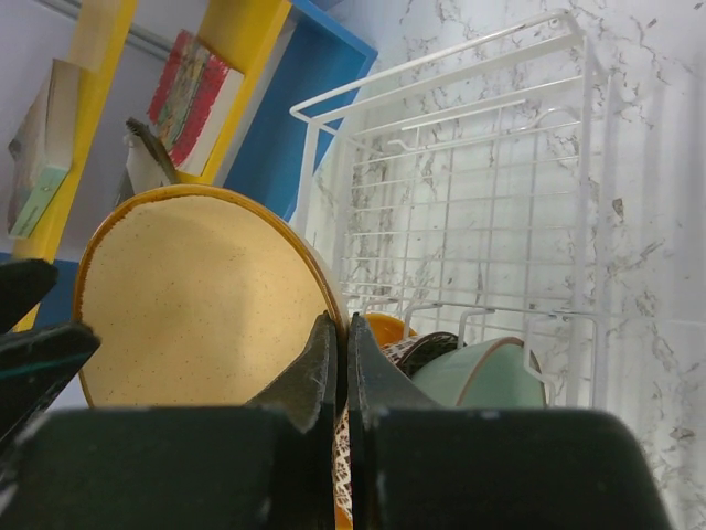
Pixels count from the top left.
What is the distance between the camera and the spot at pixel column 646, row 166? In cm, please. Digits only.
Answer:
31.7
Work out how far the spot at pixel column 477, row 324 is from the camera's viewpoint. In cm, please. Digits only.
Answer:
38.9
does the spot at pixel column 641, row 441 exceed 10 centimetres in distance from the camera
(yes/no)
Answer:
yes
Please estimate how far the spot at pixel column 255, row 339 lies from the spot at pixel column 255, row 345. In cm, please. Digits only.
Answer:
0.2
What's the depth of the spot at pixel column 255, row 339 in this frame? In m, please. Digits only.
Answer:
0.167
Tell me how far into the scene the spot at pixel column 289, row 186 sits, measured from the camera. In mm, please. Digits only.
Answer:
614
